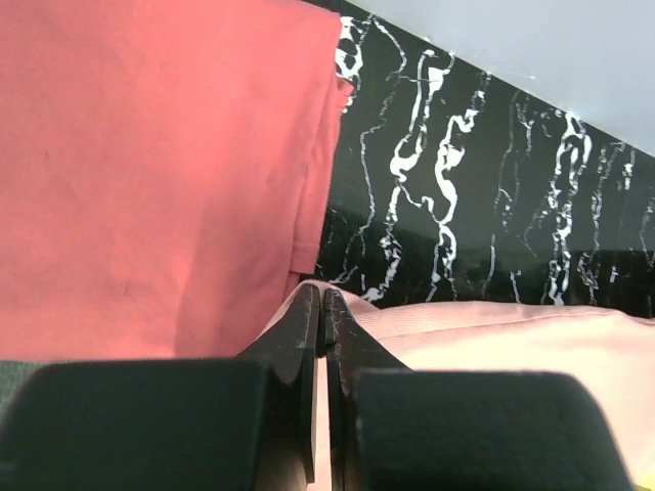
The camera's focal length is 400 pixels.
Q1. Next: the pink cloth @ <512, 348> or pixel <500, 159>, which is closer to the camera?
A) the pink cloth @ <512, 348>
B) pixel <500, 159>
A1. A

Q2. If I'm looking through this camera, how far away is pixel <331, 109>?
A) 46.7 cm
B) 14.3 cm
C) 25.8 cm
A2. C

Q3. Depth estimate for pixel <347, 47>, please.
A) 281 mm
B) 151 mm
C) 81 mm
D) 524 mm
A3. A

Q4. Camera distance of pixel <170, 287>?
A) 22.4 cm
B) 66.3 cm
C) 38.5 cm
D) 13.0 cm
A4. A

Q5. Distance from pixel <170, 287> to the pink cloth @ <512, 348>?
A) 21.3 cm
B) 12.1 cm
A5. A

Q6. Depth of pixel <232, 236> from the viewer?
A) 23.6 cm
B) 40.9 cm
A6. A

